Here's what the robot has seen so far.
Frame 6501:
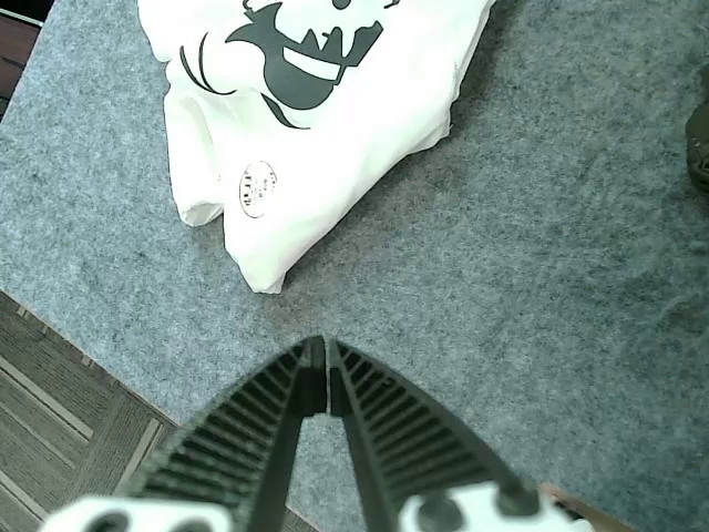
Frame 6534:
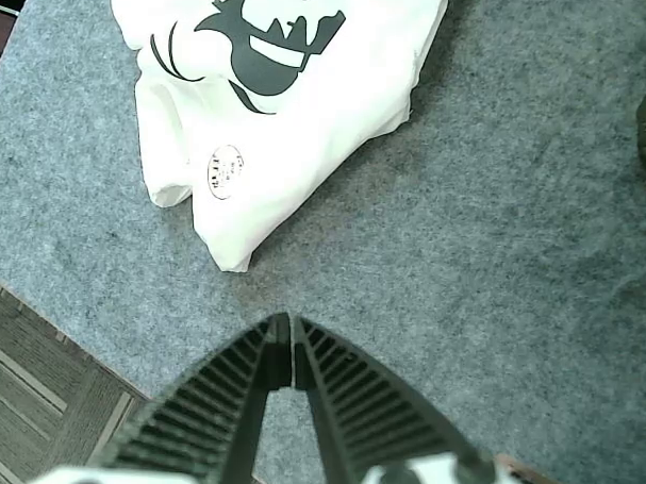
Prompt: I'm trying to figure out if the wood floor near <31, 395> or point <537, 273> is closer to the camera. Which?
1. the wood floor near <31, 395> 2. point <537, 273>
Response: 2.

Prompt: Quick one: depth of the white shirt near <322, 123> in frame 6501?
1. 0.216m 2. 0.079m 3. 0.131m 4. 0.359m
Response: 1.

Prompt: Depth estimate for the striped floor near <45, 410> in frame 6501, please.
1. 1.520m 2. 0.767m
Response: 2.

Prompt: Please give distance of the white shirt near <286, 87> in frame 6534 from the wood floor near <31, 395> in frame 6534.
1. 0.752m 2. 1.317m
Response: 1.

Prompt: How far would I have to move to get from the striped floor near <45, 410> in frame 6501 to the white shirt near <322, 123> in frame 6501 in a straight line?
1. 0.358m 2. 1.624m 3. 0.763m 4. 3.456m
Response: 3.

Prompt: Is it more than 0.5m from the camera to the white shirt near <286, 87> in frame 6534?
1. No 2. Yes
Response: 1.

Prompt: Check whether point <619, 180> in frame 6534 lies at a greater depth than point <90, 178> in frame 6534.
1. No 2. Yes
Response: 1.

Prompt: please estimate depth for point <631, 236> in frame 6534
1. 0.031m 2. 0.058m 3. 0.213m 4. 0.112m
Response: 3.

